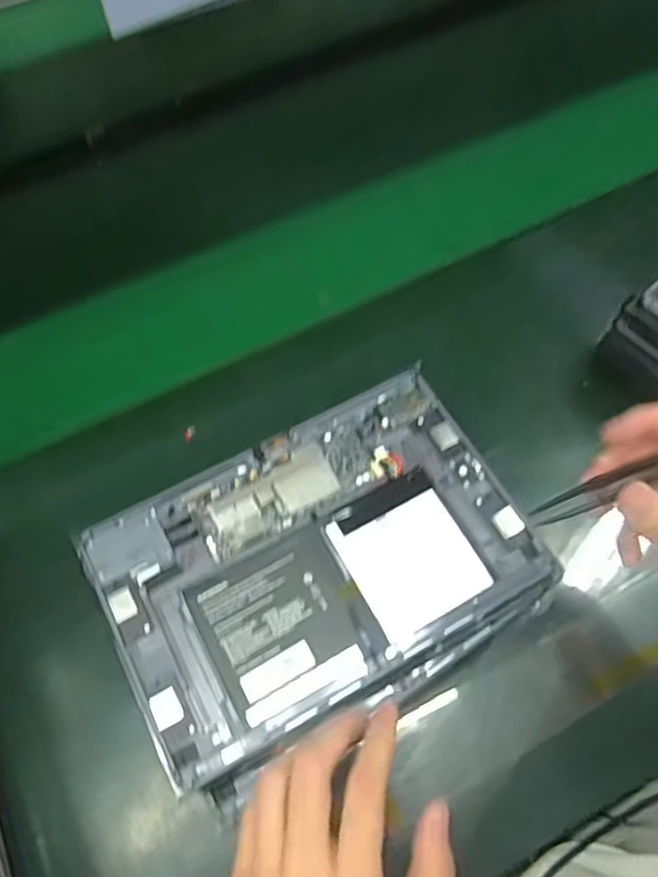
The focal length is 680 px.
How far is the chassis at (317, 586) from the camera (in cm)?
42.6
